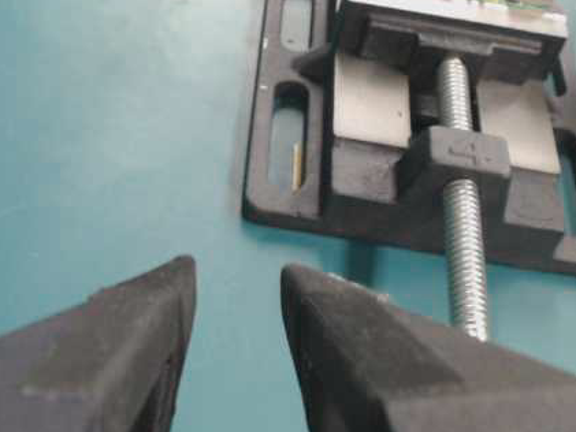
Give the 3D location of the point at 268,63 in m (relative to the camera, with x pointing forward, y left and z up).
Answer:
(0.426, 0.009, 0.074)

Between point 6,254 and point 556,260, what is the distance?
0.749 feet

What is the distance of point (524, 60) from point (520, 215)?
0.083 m

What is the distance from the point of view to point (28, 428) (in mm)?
75

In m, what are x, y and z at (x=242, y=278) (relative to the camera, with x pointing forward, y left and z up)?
(0.350, 0.018, -0.025)

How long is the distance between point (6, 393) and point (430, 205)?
0.289 metres

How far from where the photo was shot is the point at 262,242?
14.33 inches

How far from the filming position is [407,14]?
0.396 meters

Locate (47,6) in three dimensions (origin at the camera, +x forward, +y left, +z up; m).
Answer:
(0.436, 0.122, 0.107)

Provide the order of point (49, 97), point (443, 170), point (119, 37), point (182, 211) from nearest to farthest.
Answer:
point (443, 170), point (182, 211), point (49, 97), point (119, 37)

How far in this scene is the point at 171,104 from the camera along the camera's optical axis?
0.408m

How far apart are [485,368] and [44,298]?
26.1cm

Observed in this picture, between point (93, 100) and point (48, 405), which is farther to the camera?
point (93, 100)

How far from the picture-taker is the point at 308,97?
41.8 cm

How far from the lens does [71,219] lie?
0.351 meters

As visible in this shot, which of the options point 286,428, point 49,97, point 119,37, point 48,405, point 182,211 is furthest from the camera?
point 119,37

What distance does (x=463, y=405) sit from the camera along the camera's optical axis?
0.079 meters

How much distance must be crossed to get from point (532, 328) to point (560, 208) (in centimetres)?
5.2

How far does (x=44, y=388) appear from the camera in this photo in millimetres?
81

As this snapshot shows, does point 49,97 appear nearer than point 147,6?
Yes

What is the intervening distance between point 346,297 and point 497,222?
25.4 cm

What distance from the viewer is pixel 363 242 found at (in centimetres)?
37.5
